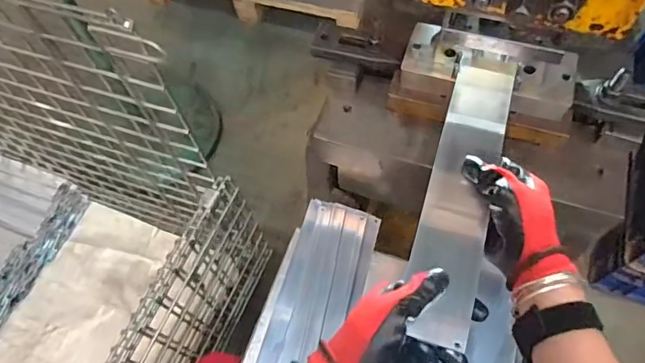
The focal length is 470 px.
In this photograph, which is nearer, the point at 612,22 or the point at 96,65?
the point at 612,22

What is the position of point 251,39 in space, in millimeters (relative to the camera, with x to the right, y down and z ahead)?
(-234, -466, 1558)

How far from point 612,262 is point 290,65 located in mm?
1010

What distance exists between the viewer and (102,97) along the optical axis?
2.166 feet

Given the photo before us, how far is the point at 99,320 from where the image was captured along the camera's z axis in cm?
102.2

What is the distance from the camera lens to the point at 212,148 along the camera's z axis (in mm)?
1388

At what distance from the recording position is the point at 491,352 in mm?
579

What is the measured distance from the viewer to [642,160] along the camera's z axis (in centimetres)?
103.3

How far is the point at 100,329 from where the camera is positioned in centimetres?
102.2

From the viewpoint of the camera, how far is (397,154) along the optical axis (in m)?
0.58

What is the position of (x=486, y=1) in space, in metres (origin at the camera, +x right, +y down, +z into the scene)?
(0.127, -0.139, 0.364)

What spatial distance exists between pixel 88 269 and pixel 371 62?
84.7 cm

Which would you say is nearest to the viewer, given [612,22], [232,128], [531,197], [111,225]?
[612,22]

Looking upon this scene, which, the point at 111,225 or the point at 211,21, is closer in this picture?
the point at 111,225

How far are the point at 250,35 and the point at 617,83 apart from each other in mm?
1250

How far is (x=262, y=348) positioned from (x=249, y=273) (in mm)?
406

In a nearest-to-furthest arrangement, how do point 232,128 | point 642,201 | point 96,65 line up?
point 96,65
point 642,201
point 232,128

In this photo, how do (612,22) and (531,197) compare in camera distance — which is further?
(531,197)

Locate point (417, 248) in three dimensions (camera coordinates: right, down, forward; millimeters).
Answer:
(89, 62, 440)

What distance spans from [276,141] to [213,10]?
56.9 cm

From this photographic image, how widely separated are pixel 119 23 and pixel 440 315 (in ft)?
1.43

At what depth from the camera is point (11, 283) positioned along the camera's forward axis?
1.04 metres

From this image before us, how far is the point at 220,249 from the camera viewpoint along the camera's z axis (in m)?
0.87
